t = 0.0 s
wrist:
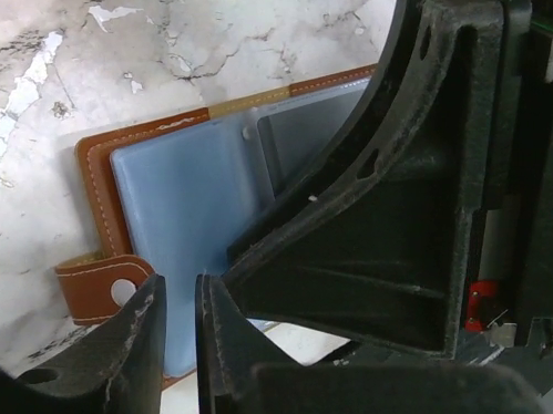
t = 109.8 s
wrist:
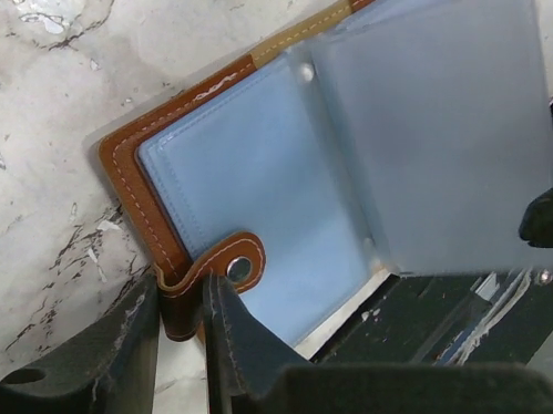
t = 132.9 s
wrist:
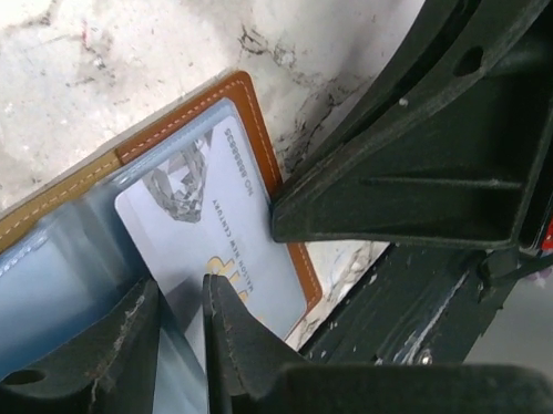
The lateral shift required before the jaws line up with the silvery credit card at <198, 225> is 5 millimeters right.
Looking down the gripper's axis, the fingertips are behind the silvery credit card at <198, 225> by 17 millimeters.
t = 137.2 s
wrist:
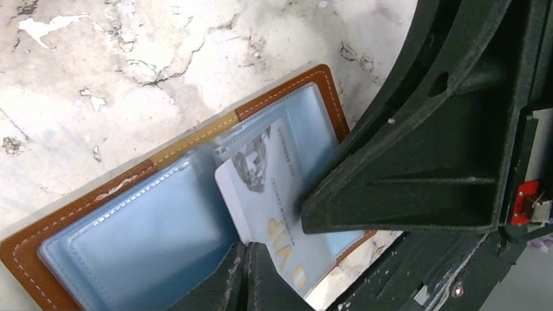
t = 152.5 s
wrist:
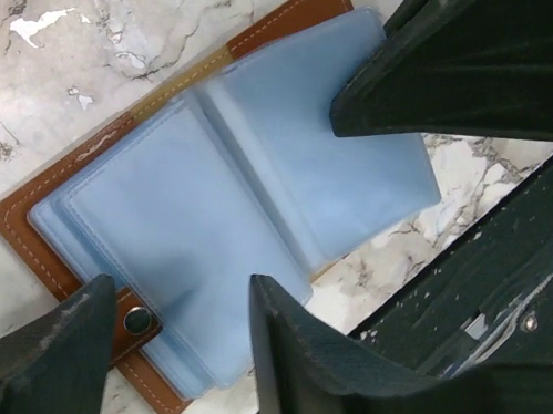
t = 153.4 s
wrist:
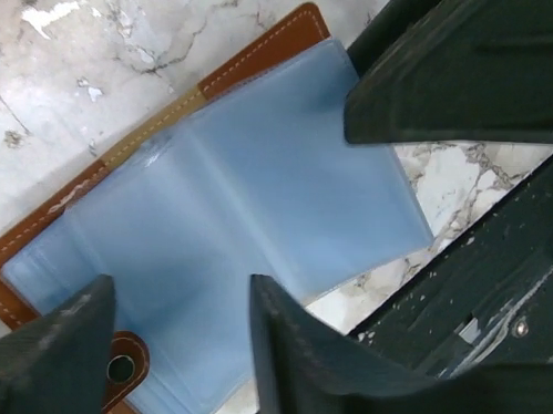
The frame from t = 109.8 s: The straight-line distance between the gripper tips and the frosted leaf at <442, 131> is 94 millimeters.
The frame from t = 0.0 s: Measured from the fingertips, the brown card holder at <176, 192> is 47 millimeters away.
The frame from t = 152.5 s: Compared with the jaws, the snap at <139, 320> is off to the left.
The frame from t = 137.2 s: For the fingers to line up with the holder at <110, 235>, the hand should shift 49 millimeters left.
